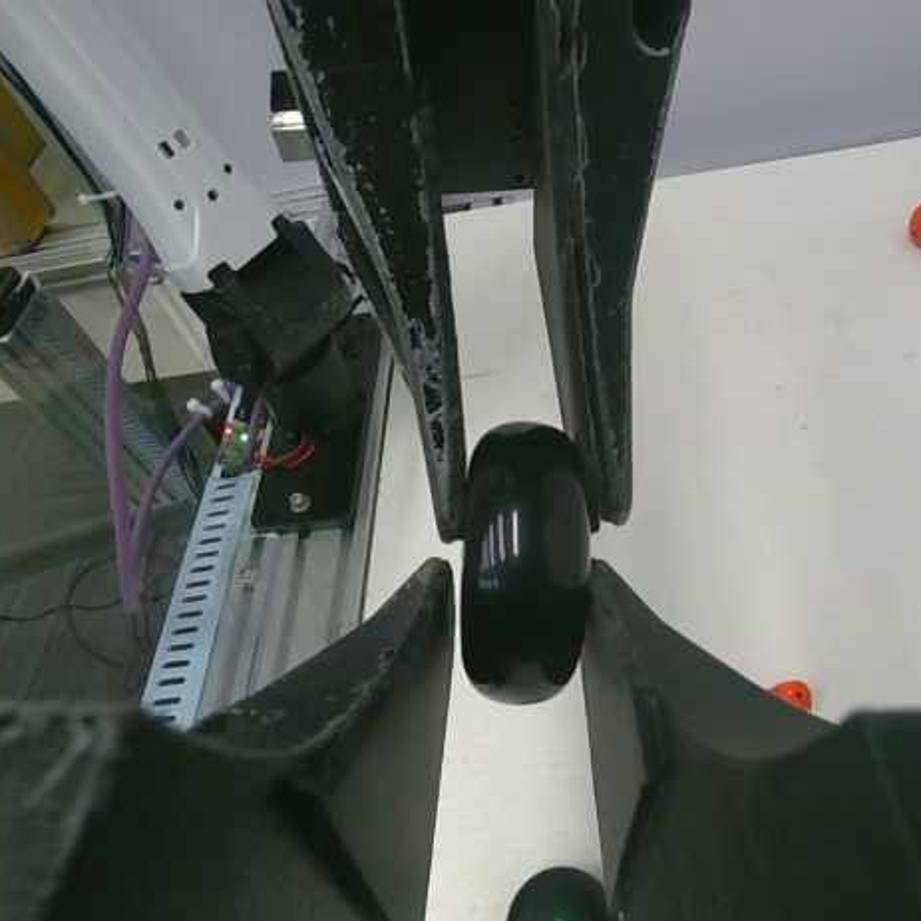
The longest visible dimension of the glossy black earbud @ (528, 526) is 45mm.
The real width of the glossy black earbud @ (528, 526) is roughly 20mm.
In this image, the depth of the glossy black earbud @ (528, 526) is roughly 120mm.
